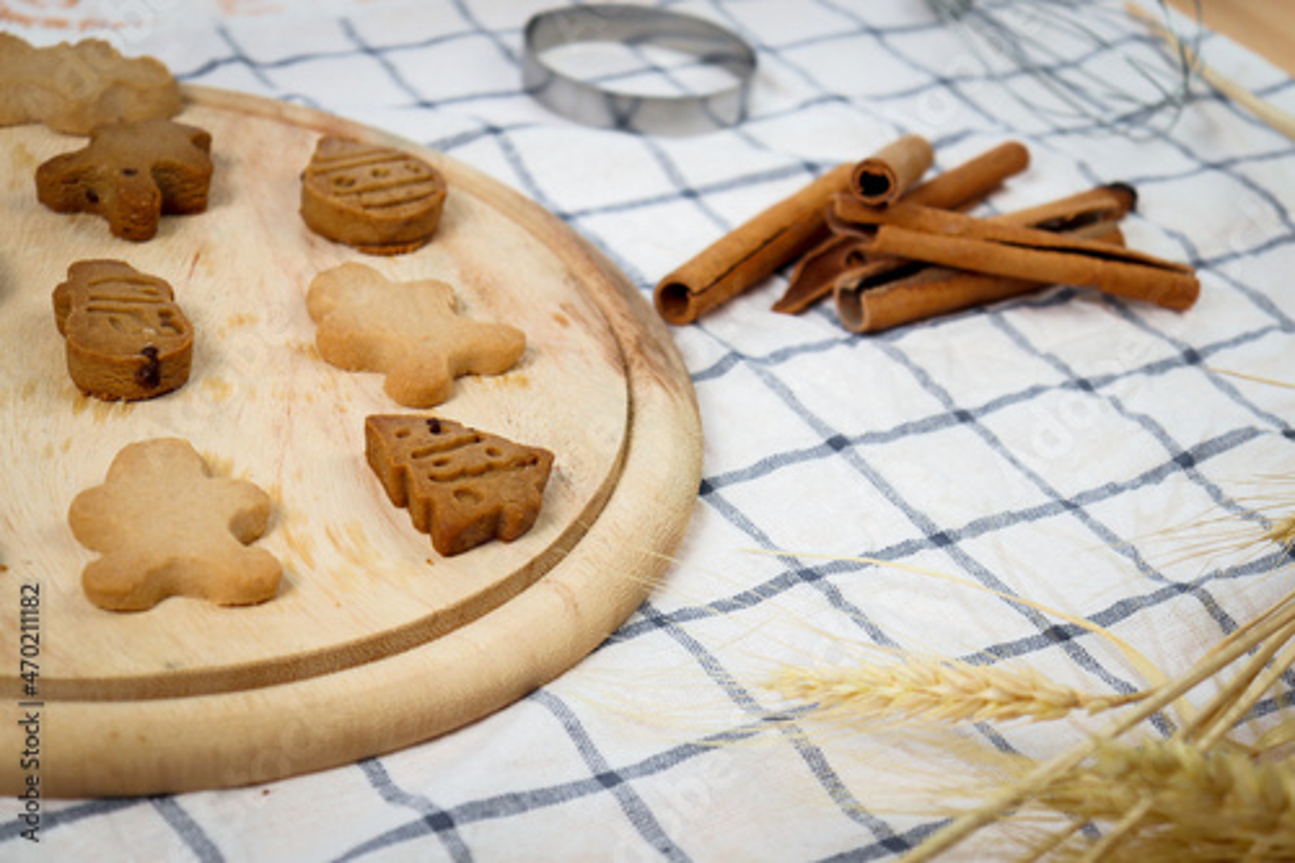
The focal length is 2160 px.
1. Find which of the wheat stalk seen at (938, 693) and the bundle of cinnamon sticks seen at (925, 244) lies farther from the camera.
The bundle of cinnamon sticks
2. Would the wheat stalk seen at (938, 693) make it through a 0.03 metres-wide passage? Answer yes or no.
Yes
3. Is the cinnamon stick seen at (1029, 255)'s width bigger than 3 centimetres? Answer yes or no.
No
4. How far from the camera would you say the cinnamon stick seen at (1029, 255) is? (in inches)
22.4 inches
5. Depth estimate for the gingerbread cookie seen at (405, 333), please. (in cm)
49.7 centimetres
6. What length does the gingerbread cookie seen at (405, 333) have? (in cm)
5.0 centimetres
